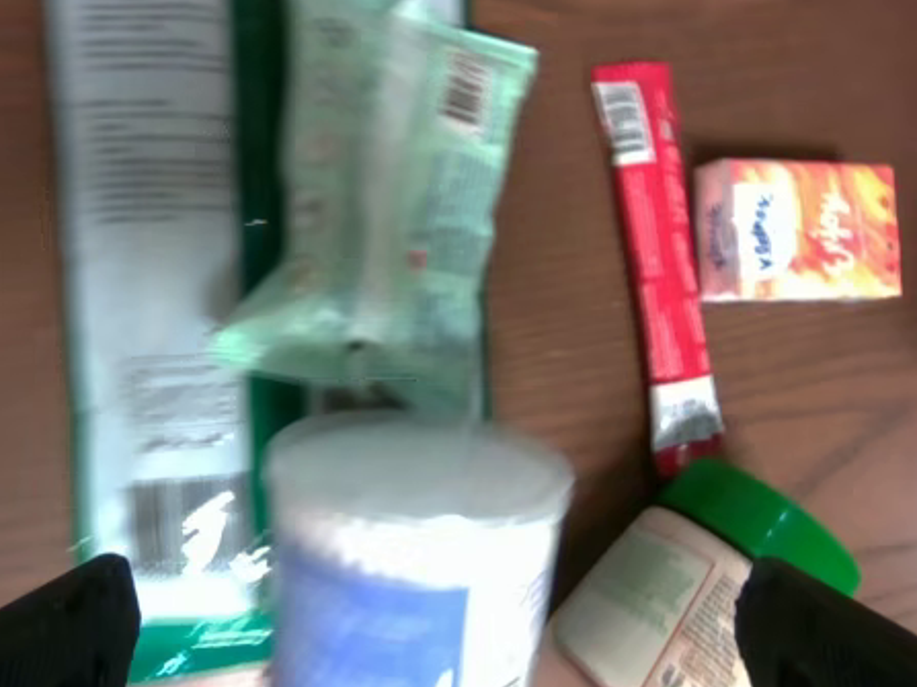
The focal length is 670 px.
gripper aim correction toward the red packet seen at (634, 87) - right by 0.08 m; up by 0.05 m
